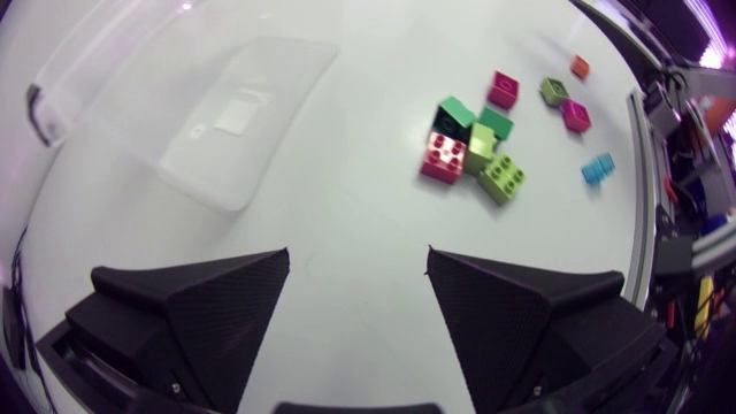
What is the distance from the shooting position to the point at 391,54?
27.7cm

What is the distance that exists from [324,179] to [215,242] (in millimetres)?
108

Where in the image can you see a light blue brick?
(598, 169)

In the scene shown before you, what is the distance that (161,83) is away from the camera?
282mm

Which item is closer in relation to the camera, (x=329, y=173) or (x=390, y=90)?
(x=329, y=173)

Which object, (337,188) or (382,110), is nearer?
(337,188)

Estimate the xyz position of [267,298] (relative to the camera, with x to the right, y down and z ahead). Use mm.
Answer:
(-33, 41, 85)

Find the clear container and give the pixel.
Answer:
[230, 127]

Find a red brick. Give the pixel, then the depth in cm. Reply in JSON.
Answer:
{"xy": [504, 89], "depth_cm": 23.2}

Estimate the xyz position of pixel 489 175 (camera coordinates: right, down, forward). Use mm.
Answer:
(108, -10, 194)

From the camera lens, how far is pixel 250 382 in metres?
0.148

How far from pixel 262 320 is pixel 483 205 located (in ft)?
0.620

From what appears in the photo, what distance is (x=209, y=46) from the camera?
306mm

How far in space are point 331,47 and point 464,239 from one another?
0.845 feet

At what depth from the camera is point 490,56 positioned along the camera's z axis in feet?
0.922

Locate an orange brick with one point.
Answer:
[580,67]

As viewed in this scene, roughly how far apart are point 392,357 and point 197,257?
0.582ft

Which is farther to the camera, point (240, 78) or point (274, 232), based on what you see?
point (240, 78)

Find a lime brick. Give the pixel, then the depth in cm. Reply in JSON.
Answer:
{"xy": [556, 91], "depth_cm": 23.6}

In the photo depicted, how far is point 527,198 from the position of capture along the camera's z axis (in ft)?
0.668

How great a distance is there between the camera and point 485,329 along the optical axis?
0.199 ft

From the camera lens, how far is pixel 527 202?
0.202m

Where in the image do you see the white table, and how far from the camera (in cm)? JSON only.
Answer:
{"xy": [344, 207], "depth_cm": 20.4}
